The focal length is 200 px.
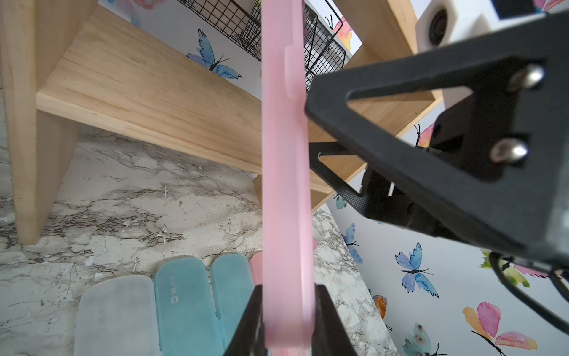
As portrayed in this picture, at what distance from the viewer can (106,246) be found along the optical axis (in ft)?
0.951

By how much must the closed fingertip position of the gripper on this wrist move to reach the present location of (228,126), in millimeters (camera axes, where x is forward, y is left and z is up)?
(182, 82, 122)

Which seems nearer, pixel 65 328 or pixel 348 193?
pixel 348 193

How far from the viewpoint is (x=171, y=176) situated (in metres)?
0.428

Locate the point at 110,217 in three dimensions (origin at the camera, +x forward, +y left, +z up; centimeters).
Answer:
(31.3, 27.8, -5.3)

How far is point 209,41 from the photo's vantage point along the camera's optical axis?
47.4 cm

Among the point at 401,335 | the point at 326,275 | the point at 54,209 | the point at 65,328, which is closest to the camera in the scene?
the point at 65,328

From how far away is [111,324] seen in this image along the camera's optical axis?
248mm

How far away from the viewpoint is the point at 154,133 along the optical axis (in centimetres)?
18.8

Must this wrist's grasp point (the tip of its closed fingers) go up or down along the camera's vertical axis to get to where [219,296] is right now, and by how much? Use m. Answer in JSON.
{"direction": "down", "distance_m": 0.130}

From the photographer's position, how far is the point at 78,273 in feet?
0.839

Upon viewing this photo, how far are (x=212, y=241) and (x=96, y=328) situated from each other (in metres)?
0.189

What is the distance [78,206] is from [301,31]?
0.392 m

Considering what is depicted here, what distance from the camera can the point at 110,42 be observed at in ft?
0.714

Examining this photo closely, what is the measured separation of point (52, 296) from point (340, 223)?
76.2 cm

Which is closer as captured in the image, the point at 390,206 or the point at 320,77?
the point at 320,77

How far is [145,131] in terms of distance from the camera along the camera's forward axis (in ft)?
0.603

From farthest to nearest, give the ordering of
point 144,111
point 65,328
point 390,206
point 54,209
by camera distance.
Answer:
point 54,209 > point 65,328 > point 144,111 > point 390,206

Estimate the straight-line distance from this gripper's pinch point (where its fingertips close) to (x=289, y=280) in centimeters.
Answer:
2.9

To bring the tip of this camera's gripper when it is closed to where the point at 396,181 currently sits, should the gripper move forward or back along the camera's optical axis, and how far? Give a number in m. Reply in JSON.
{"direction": "back", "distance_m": 0.038}

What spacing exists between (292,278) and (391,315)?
29.85 inches

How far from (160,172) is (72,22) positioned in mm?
263

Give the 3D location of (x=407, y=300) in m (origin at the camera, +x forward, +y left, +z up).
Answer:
(0.621, -0.374, -0.346)

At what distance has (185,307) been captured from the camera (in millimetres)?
297

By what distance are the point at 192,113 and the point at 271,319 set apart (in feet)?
0.781

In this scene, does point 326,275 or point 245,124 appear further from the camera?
point 326,275

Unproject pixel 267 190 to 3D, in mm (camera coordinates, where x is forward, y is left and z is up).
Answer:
(77, 7, -3)
